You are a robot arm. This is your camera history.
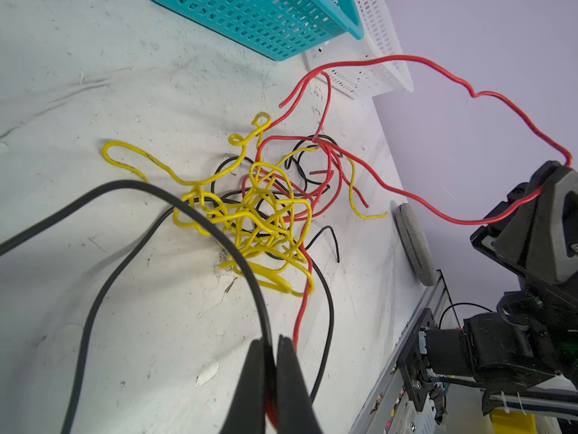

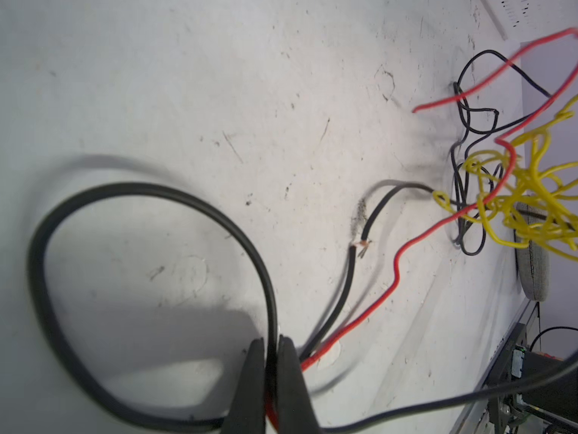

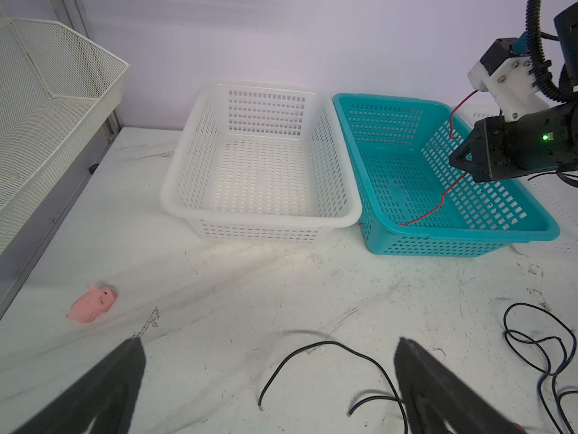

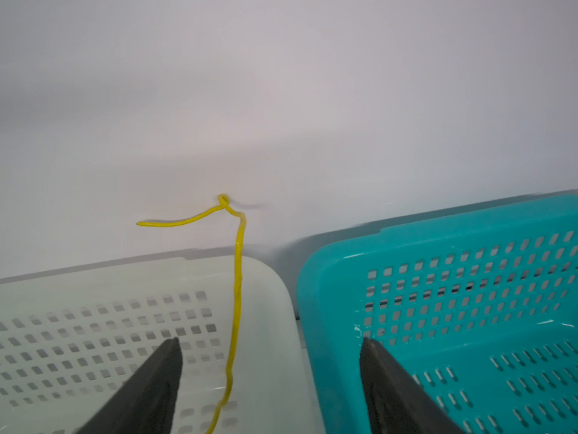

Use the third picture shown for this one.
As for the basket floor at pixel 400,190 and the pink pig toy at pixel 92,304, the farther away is the basket floor.
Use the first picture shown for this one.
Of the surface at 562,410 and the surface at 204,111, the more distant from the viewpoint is the surface at 562,410.
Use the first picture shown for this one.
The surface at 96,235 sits 13.9 centimeters from the camera.
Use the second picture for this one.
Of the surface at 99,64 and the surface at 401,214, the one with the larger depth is the surface at 401,214.
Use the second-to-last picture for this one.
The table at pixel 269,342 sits 32.7 centimeters from the camera.
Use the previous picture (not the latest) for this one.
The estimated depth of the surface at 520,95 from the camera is 29.7 centimeters.
